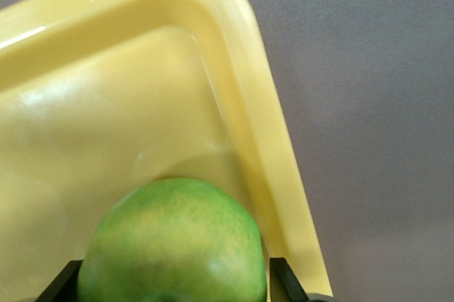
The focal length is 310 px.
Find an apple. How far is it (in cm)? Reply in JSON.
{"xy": [173, 268], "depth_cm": 10.5}
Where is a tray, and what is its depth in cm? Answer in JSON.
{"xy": [123, 78], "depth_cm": 14.6}
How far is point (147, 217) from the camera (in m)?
0.113
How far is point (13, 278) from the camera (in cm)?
18.8
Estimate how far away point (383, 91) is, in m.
0.152
